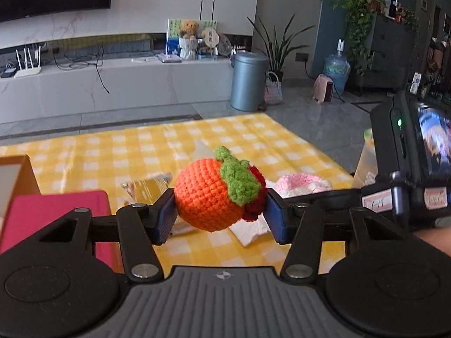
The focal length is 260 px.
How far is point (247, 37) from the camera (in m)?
1.99
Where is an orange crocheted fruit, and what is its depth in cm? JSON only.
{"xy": [203, 201], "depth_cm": 11.0}
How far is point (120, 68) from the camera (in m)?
1.46
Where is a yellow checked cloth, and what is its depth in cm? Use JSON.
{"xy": [103, 160], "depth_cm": 46.3}
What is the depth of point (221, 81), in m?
1.80
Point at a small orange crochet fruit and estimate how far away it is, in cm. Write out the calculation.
Position in the image: (220, 191)
Endpoints: (175, 201), (262, 176)
Span in pixels = sqrt((262 - 175)^2 + (201 - 176)^2) = 91 px
Actual span: about 4.3 cm
Depth = focal length * actual span / span in pixels = 260 * 4.3 / 91 = 12.3 cm
